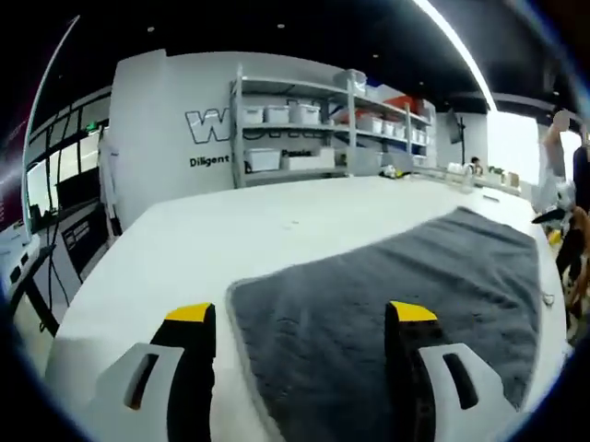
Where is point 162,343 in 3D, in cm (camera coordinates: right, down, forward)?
(-6.8, 6.1, 6.4)

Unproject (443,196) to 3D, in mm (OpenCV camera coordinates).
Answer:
(659, -109, 714)

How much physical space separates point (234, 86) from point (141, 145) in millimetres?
1380

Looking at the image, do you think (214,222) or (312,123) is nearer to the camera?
(214,222)

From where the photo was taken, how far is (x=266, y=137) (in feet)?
8.348

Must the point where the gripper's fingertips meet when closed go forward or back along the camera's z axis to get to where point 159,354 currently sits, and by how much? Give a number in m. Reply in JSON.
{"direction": "back", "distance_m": 0.065}

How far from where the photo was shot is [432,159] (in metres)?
4.108

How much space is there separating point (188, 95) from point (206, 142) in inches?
29.02

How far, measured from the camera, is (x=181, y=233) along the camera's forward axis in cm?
41.0

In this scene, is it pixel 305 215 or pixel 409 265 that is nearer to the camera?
pixel 409 265

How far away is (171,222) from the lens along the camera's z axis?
0.491 meters

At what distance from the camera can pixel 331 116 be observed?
2.889 metres

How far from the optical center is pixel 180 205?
69.1cm

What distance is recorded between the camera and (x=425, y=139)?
11.163 ft

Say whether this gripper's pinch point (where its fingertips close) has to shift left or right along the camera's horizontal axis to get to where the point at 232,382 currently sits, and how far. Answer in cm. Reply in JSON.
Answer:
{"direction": "left", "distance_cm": 5.0}

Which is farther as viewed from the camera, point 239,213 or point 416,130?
point 416,130

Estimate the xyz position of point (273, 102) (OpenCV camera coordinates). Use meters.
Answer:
(-0.375, -1.681, 2.419)

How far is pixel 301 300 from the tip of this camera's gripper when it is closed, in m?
0.086

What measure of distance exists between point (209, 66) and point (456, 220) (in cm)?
301.6

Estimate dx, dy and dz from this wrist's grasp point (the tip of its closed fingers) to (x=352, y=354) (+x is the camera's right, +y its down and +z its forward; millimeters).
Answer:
(46, 60, 6)

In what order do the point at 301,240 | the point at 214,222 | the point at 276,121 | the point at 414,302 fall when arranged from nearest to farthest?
1. the point at 414,302
2. the point at 301,240
3. the point at 214,222
4. the point at 276,121

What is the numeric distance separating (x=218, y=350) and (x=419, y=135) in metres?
4.505

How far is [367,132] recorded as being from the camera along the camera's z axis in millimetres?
2615

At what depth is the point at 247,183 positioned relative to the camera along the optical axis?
254.1 centimetres

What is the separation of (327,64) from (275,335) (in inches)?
149.81

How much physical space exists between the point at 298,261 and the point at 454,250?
284 millimetres

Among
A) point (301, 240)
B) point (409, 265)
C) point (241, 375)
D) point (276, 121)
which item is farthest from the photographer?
point (276, 121)
